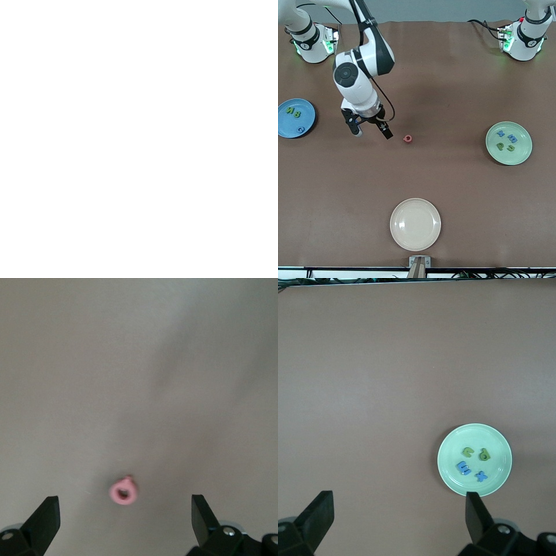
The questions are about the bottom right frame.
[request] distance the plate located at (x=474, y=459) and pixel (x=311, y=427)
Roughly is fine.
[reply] 46 cm.
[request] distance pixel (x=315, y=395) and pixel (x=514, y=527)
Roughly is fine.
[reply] 67 cm.
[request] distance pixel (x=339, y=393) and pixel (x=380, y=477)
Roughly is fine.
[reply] 26 cm.
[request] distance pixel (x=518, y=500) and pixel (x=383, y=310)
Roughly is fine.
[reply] 65 cm.
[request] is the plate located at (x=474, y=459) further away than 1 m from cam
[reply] Nope.
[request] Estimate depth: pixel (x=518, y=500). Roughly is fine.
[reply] 63 cm.
